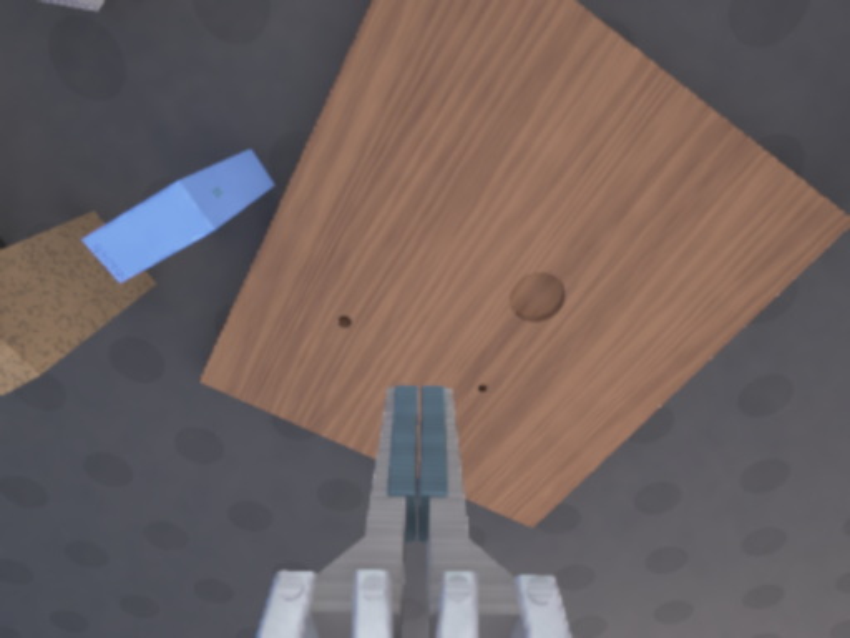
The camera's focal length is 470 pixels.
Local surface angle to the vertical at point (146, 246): 90 degrees
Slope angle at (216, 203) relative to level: 90 degrees
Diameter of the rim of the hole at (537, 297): 2 cm
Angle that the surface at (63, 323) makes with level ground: 90 degrees
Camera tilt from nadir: 28 degrees
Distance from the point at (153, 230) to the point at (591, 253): 15 cm
